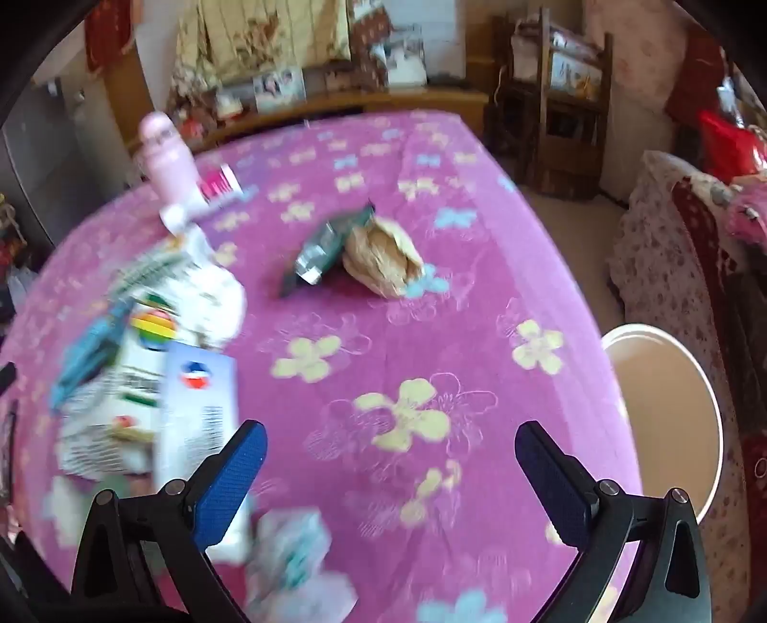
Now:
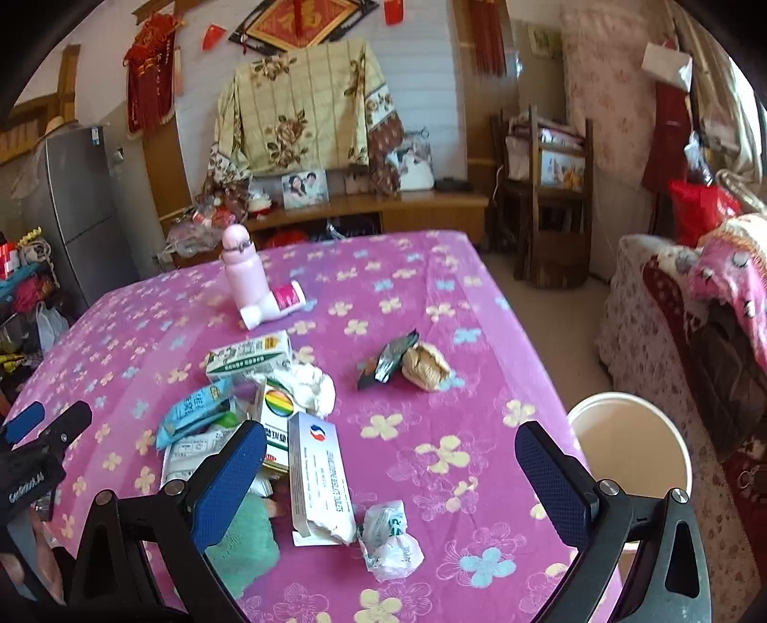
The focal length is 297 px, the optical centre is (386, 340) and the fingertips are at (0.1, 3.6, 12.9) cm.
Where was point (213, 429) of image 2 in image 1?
[102, 375]
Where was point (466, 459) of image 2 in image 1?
[444, 427]
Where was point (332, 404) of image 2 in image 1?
[238, 323]
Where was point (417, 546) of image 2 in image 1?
[344, 586]
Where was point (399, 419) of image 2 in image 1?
[335, 345]
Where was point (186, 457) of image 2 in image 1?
[76, 416]
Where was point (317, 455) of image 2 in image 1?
[186, 416]
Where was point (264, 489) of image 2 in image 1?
[142, 462]
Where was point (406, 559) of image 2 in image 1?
[315, 620]
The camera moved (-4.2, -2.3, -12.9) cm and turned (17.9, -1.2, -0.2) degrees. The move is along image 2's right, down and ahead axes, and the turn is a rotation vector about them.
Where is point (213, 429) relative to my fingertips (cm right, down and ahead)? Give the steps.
Match in image 1: (102, 375)
Lens distortion: too large to triangulate
Depth by eye ≈ 27.6 cm
Right of the camera ≈ -19.2 cm
Down from the camera ≈ 9.8 cm
Offset = (right, down, depth) − fingertips = (-19.2, 9.8, 27.6) − (0.1, 3.6, 12.9) = (-19.3, 6.2, 14.7) cm
Between the fingers? no
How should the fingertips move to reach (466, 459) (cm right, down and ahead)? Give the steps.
Match in image 1: (444, 427)
Lens distortion: too large to triangulate
Depth by eye ≈ 25.8 cm
Right of the camera ≈ 7.6 cm
Down from the camera ≈ 11.3 cm
Offset = (right, down, depth) − fingertips = (7.6, 11.3, 25.8) − (0.1, 3.6, 12.9) = (7.5, 7.7, 12.9) cm
Between the fingers? no
